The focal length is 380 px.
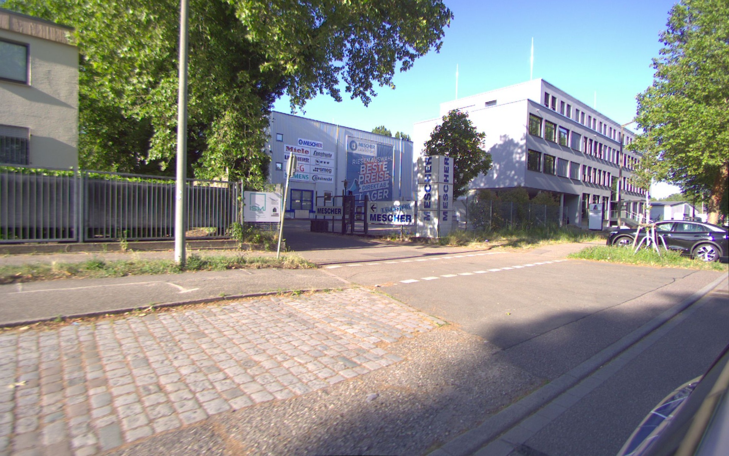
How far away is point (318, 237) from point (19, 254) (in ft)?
41.8

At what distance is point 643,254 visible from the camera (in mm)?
14244

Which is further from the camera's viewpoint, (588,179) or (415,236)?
(588,179)

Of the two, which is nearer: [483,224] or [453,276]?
[453,276]

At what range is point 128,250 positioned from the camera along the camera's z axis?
33.8 feet

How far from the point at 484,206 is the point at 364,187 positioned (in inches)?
1195

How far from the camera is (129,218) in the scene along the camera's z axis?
1065 centimetres

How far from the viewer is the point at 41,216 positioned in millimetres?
9432

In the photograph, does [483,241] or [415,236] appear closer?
[483,241]

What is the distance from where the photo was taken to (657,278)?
988 centimetres

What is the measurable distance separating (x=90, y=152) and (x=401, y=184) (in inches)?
1547

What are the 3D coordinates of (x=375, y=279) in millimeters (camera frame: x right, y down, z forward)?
(350, 1191, 8303)

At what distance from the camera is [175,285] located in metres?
6.25

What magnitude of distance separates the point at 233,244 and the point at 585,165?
45715 millimetres

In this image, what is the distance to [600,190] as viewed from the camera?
4834cm

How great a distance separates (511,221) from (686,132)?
33.9 feet

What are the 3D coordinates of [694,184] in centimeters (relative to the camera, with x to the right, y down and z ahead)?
(3388, -385, 3816)

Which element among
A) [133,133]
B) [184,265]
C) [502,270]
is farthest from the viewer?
[133,133]

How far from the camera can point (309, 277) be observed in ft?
25.4

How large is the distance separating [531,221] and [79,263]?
2551 centimetres

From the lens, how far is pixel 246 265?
28.4ft

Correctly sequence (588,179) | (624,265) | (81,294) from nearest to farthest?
(81,294), (624,265), (588,179)

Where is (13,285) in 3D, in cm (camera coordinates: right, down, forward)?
(-523, 90, 569)
